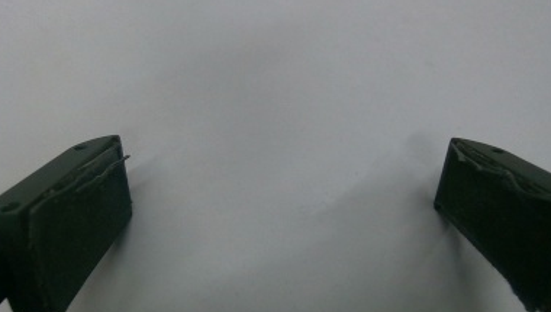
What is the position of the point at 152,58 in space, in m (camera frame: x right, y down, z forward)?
(-0.046, -0.036, 0.115)

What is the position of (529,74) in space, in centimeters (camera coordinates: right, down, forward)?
(9.6, -3.1, 12.2)

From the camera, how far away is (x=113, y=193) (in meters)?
0.078

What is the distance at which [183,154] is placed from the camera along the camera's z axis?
0.104 metres

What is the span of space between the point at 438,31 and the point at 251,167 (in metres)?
0.093

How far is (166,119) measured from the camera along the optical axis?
10.8 cm

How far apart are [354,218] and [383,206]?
10 millimetres

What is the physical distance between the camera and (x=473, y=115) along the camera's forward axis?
114 millimetres

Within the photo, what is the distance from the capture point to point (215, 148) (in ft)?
0.347

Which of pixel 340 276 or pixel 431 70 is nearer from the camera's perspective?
pixel 340 276

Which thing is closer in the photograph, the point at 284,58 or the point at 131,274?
the point at 131,274

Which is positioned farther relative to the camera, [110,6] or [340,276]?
[110,6]

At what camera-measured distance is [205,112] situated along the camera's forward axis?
0.360 ft

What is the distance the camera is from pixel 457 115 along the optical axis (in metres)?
0.114

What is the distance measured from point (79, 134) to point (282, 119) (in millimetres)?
65

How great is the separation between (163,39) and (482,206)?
116mm

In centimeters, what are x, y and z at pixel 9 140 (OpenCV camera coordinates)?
(-7.9, -0.5, 8.9)

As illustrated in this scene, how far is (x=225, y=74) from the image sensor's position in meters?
0.115

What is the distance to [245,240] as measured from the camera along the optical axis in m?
0.097

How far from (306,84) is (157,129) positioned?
0.055 metres

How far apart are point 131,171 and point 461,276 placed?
0.108 meters
